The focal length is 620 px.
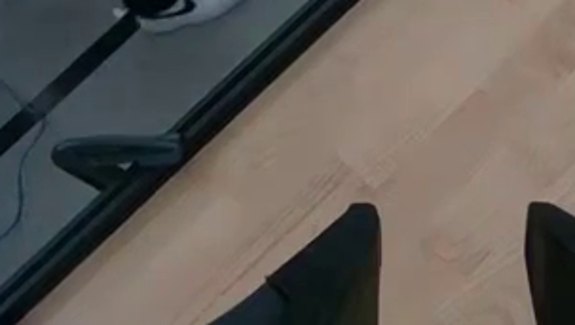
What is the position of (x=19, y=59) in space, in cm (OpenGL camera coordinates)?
(-67.8, 26.9, -172.3)

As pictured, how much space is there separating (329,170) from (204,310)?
126 millimetres

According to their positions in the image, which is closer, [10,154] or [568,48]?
[568,48]

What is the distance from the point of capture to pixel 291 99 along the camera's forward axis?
0.473 meters

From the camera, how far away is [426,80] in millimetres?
436

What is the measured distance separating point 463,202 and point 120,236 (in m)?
0.254

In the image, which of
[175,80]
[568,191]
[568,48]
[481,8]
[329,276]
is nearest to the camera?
[329,276]

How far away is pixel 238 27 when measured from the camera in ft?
4.918

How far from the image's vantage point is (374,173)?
425 mm

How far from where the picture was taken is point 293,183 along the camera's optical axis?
1.462 ft

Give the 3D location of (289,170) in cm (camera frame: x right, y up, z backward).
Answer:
(0.3, -0.5, -45.1)

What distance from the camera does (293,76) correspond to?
0.481 m

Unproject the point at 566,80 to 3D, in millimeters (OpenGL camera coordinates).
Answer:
(191, 56, -395)

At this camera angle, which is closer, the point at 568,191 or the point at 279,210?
the point at 568,191

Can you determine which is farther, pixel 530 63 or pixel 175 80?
pixel 175 80

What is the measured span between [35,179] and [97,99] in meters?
0.227

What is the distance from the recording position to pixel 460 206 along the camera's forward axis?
39.3 cm

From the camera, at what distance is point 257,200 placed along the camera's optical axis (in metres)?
0.453

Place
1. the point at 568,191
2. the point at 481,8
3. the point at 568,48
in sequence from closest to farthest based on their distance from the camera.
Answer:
1. the point at 568,191
2. the point at 568,48
3. the point at 481,8

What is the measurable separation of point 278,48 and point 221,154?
91 millimetres

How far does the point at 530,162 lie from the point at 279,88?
0.652 feet

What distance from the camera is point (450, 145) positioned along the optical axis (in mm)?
411

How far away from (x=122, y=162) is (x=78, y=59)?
1257mm
